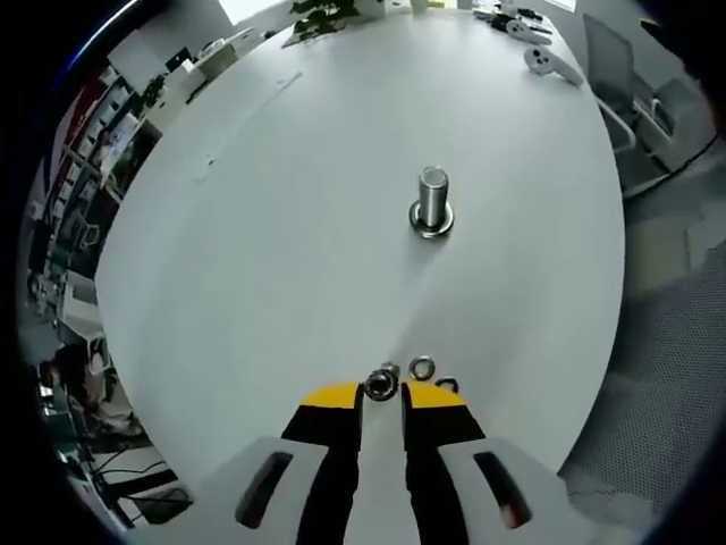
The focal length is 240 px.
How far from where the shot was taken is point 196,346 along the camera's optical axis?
0.21 meters

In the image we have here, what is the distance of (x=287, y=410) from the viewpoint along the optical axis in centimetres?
17.6

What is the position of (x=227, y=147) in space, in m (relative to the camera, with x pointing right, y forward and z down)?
(-0.248, 0.294, -0.214)

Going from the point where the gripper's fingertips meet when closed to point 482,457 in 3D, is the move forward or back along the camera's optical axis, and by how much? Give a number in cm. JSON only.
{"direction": "back", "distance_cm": 7.5}

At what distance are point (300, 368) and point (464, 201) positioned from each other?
203 millimetres

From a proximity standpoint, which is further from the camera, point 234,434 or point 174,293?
point 174,293

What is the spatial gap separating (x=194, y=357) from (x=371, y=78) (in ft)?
1.48

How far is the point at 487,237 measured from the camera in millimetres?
185

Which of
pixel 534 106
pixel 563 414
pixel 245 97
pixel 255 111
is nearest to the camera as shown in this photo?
pixel 563 414

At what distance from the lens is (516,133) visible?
20.9 cm

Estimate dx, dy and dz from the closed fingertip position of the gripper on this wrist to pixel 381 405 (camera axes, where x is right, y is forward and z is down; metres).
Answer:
(0.005, 0.042, 0.048)

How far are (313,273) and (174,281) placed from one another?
0.747ft

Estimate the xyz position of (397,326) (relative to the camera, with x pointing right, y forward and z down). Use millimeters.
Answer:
(15, 180, 37)

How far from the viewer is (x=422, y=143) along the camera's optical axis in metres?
0.22

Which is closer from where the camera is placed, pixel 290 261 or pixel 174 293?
pixel 290 261

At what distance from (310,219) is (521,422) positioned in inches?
10.27

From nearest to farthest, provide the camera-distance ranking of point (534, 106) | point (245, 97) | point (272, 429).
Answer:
point (272, 429)
point (534, 106)
point (245, 97)

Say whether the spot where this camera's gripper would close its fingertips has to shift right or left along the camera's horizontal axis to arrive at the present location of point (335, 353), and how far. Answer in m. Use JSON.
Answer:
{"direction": "left", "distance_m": 0.032}

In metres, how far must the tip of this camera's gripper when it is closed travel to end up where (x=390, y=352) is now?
0.05

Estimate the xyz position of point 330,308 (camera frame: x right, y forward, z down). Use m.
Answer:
(-0.039, 0.192, 0.025)

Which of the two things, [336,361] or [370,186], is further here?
[370,186]

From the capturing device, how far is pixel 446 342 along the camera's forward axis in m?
0.17

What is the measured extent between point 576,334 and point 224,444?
0.37m

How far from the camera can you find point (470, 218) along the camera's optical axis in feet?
0.63

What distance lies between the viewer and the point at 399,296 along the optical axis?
0.607 ft

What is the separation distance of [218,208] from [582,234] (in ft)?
1.38

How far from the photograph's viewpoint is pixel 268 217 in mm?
230
